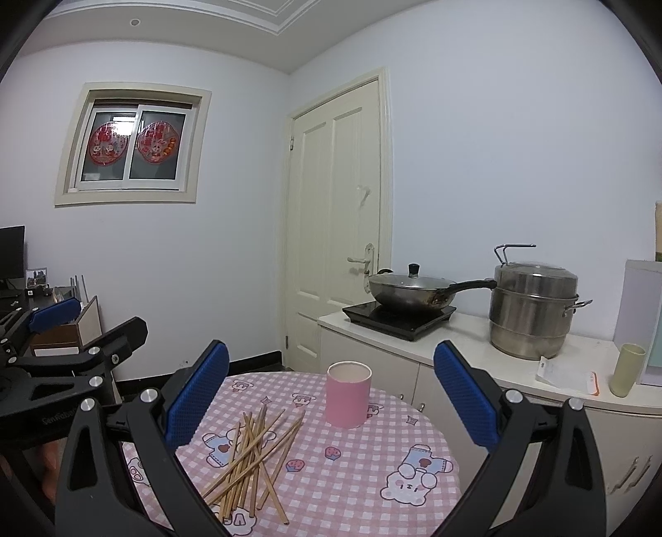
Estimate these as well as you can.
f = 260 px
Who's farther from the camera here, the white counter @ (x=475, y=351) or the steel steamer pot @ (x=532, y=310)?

The white counter.

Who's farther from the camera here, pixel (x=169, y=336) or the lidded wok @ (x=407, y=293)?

Pixel (x=169, y=336).

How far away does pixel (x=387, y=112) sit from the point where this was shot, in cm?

113.3 cm.

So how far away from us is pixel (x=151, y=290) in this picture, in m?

1.330 m.

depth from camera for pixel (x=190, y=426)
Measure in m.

0.066 m.

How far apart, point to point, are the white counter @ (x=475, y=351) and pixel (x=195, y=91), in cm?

211.2 cm.

